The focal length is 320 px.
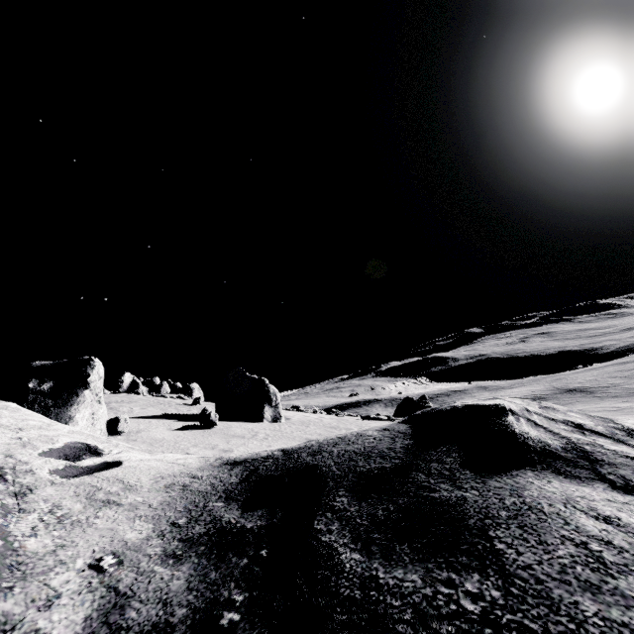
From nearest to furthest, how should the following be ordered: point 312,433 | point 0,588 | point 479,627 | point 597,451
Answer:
point 479,627 → point 0,588 → point 597,451 → point 312,433

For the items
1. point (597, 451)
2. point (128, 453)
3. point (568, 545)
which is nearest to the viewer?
point (568, 545)

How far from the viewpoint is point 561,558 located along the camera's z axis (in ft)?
7.03

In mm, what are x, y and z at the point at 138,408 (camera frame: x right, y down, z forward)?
(-8937, 4580, 15844)

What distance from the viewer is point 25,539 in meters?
3.10

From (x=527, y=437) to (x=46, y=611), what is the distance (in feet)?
15.7

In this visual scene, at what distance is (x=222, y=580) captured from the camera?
2768 mm

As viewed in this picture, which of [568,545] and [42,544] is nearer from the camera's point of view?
[568,545]

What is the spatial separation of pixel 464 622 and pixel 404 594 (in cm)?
39

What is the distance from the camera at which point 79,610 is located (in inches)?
102

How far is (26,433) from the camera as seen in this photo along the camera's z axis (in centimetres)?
566

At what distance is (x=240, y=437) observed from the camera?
36.2ft

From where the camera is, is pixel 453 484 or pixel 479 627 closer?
pixel 479 627

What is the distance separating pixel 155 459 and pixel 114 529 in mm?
2107

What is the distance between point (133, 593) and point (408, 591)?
7.75 feet

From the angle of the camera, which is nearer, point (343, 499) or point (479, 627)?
point (479, 627)

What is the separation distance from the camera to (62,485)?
418 cm

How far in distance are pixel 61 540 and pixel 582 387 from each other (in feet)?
237

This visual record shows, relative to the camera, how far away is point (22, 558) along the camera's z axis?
9.67 ft

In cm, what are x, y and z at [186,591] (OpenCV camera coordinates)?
(-112, 236, 273)

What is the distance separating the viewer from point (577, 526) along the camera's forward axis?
241cm

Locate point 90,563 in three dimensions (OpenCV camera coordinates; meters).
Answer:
(-2.17, 2.36, 3.04)

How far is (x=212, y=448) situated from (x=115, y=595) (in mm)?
6746
